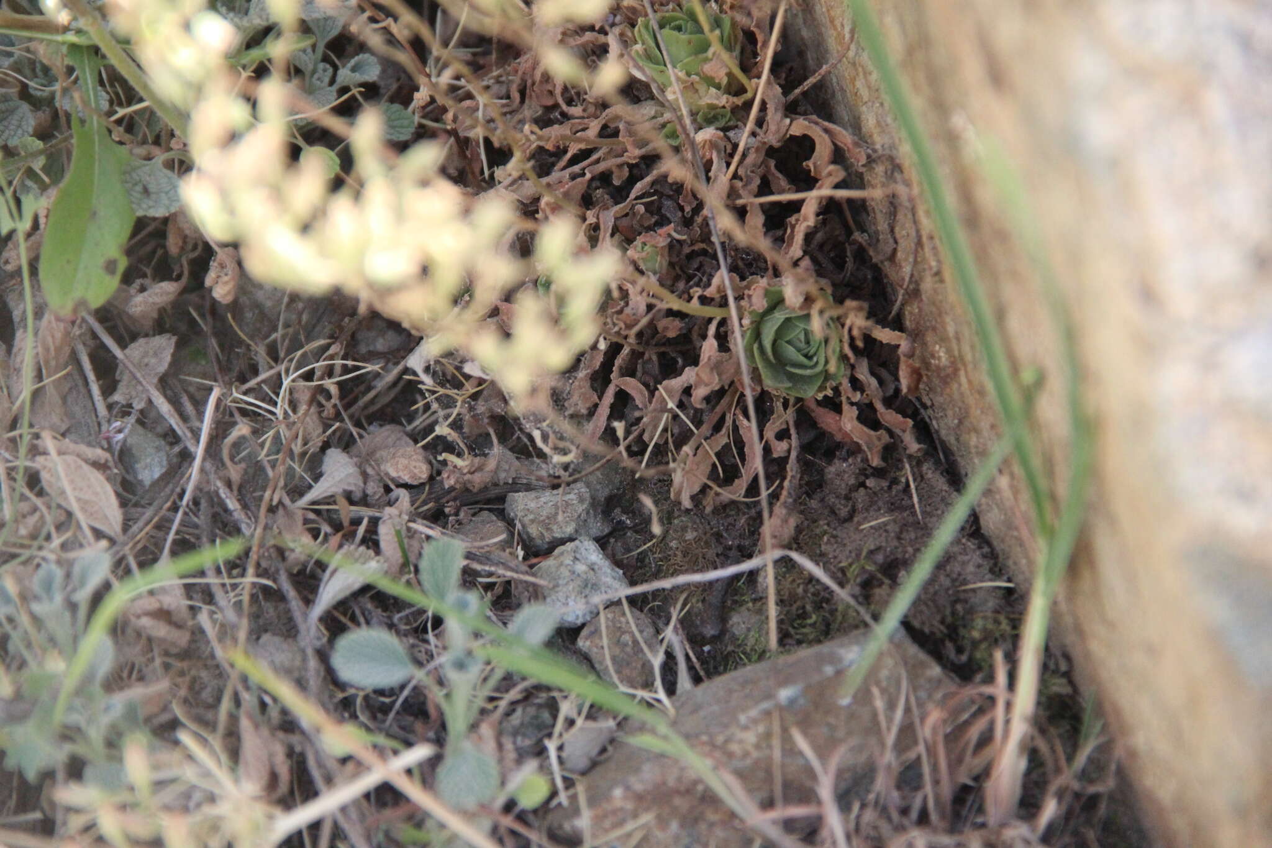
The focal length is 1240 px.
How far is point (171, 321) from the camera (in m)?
0.354
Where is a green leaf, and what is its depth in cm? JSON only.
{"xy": [88, 214], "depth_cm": 32.0}
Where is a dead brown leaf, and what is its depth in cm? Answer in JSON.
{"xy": [261, 759], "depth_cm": 26.4}
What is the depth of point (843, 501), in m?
0.307
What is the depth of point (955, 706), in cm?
26.2
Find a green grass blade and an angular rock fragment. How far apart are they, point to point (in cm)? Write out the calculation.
Green grass blade: pixel (926, 562), depth ~ 23.5 cm
Angular rock fragment: pixel (554, 516), depth ~ 32.3 cm
Gap across the image ~ 7.6 cm
Depth gap = 32.3 - 23.5 = 8.8 cm
Straight-line distance = sqrt(gap across the image**2 + depth gap**2) = sqrt(7.6**2 + 8.8**2) = 11.6 cm
